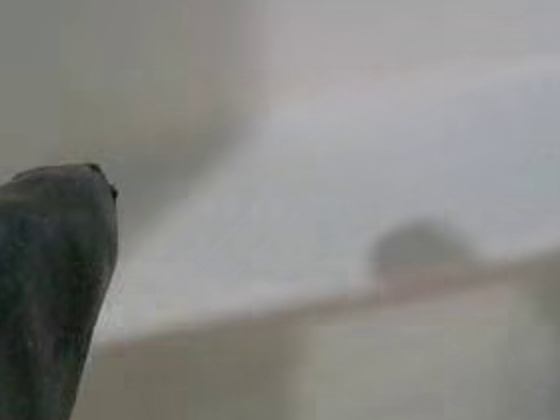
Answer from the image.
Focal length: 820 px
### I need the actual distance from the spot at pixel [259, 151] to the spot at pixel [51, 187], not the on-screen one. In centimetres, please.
approx 18.2 centimetres

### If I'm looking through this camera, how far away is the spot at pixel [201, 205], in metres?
Roughly 0.265 metres.

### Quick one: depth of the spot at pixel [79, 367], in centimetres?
Its depth is about 9.2 centimetres.

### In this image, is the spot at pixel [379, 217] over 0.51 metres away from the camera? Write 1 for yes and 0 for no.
0

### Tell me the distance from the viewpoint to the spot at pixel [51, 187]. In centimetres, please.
About 8.8 centimetres.

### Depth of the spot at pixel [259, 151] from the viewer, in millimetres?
I'd estimate 269 millimetres.

